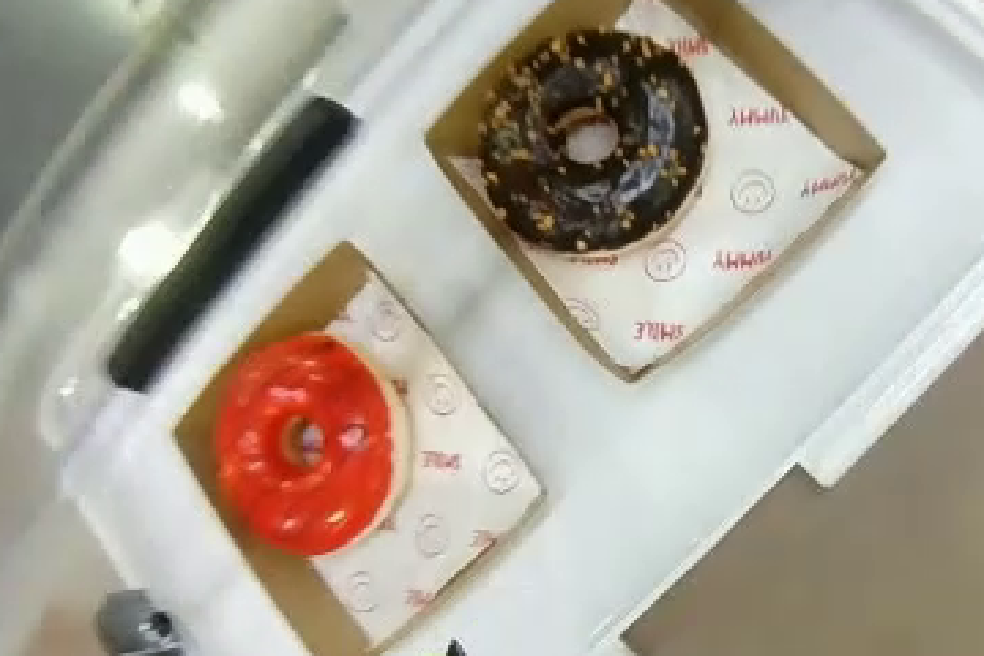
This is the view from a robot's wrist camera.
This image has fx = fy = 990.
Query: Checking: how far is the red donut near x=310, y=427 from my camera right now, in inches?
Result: 14.9in
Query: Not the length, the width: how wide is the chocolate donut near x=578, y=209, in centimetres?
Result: 8.8cm
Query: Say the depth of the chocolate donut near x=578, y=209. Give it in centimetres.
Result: 37.7cm
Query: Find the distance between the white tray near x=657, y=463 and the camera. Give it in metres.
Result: 0.383m
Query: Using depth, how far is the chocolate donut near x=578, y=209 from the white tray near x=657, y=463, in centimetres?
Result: 10.3cm
